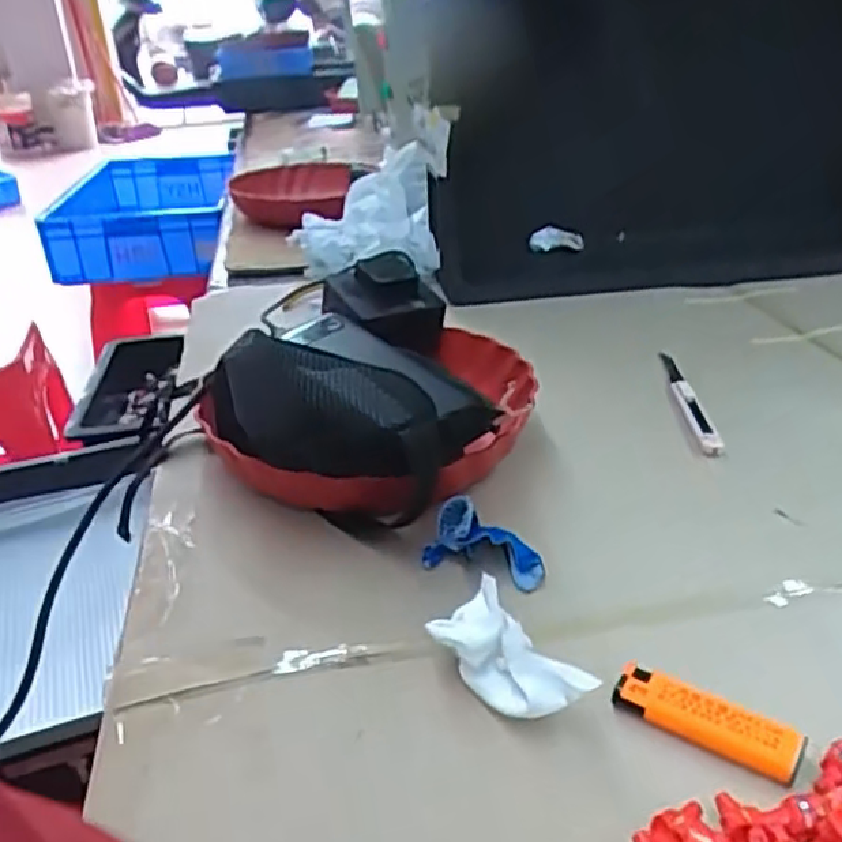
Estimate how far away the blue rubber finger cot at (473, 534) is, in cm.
48.4
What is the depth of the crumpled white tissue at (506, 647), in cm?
38.9
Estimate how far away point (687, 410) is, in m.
0.661
